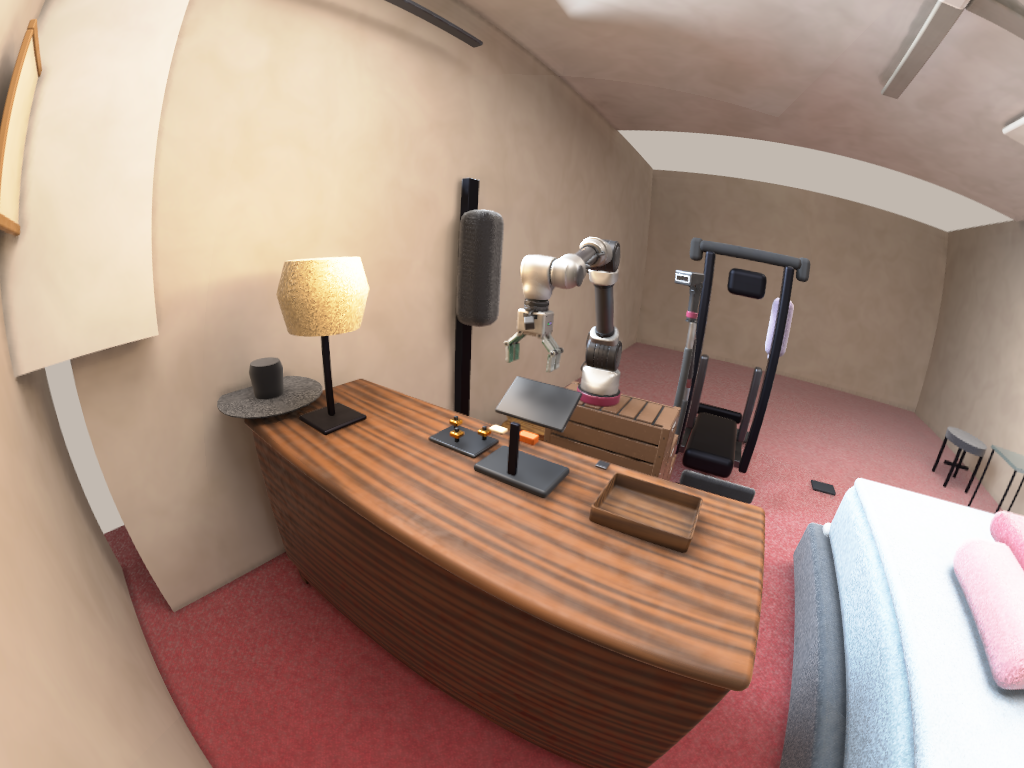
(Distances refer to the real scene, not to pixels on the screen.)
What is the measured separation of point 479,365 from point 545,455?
1718 millimetres

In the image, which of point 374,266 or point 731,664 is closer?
point 731,664

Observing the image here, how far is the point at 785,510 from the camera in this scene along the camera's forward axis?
2.157m

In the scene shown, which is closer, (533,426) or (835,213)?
(533,426)

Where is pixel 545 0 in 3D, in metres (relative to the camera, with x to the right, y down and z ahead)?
(0.201, -2.304, 1.562)

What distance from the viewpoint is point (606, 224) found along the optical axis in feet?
14.184

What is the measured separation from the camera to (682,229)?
228.89 inches

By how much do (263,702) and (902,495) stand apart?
2.806 metres

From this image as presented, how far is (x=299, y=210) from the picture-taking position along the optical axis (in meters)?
1.370

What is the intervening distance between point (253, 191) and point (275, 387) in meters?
0.775

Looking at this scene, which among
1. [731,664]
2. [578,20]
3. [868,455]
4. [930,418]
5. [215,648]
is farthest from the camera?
[930,418]

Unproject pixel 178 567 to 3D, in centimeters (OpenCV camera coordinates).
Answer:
(-143.1, 78.7, 112.9)

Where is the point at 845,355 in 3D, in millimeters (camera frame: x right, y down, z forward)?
(5417, -463, 4784)

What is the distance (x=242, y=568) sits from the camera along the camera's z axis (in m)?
1.428

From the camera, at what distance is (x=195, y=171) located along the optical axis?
3.070 feet

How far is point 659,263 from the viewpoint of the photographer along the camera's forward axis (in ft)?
20.319

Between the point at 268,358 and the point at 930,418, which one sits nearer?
the point at 268,358

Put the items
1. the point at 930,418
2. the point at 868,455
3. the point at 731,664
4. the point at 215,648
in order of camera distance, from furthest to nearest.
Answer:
the point at 930,418, the point at 868,455, the point at 215,648, the point at 731,664

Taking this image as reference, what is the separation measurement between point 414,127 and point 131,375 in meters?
1.750

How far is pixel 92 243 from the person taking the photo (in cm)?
62.1

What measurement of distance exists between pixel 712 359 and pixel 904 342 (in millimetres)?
3577

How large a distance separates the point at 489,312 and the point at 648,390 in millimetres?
2727

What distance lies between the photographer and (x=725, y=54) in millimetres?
1770
